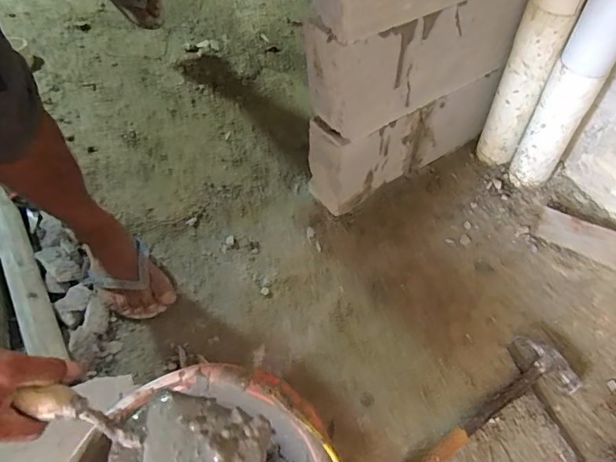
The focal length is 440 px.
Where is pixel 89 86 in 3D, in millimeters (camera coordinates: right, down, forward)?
(-548, -369, 1182)

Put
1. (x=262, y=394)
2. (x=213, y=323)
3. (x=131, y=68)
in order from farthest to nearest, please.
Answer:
(x=131, y=68) → (x=213, y=323) → (x=262, y=394)

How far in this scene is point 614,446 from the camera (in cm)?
65.7

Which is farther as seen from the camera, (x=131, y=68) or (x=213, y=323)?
(x=131, y=68)

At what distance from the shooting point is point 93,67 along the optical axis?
4.076 feet

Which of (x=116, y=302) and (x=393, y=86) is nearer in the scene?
(x=393, y=86)

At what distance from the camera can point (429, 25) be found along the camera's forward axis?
672mm

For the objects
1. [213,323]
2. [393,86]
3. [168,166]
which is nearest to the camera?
[393,86]

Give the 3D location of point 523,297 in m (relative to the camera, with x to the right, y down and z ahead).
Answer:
(0.410, 0.126, 0.808)

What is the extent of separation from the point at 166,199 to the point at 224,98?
0.349 m

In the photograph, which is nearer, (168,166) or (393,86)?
(393,86)

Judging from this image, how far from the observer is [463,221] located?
3.010ft

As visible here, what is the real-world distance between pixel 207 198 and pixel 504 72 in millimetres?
668

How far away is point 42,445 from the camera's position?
0.601 metres

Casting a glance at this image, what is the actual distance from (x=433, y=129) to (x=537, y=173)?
249 millimetres

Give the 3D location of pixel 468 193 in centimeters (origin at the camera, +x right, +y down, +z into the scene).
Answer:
(36.5, -8.5, 96.7)

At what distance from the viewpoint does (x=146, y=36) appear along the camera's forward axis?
4.323ft

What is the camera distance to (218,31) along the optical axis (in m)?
1.345

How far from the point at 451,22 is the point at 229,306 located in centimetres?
62.1

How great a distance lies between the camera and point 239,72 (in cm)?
123.3

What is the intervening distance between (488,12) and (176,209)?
2.305 feet

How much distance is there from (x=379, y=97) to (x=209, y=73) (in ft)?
2.170

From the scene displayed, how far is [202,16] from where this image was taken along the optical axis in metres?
1.385
